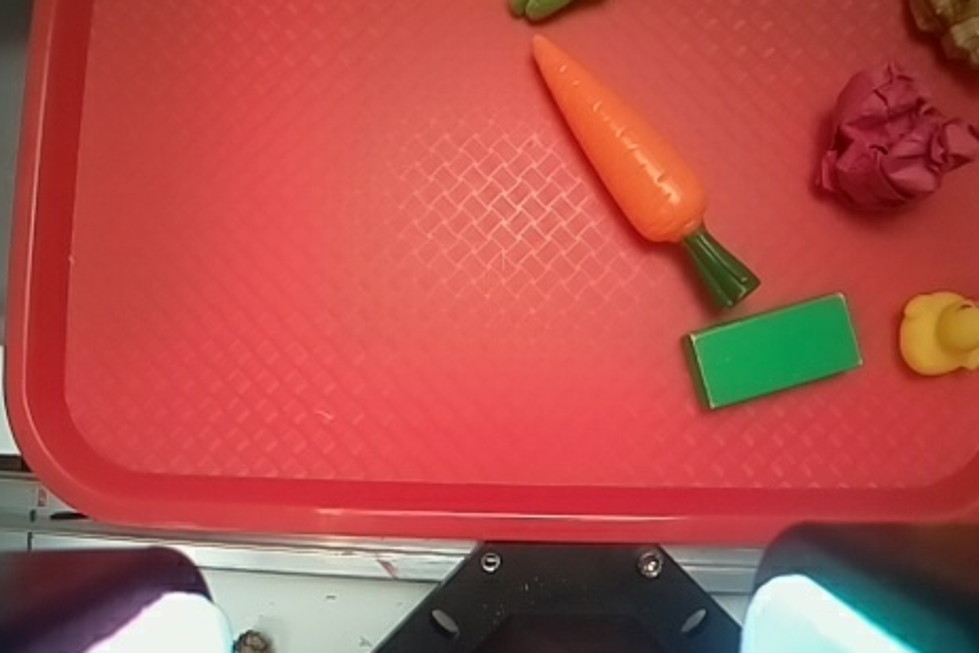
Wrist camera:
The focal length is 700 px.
1. I want to know how far the green cube at column 772, row 350 is from the orange-red tray at column 310, row 246. Give it in m. Answer in JSON.
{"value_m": 0.183}
2. Can you estimate how far the red paper at column 895, row 138 is from the yellow duck at column 941, row 333 in m? Answer in JSON.
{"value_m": 0.075}
3. Width across the red paper at column 895, row 138, please. Give it in m. Answer in JSON.
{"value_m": 0.046}
4. distance from camera to the yellow duck at column 941, row 333 in m? Answer in JSON.
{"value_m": 0.254}
5. What distance separates the carrot at column 638, row 172 from the camera in m? Answer in JSON.
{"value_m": 0.255}
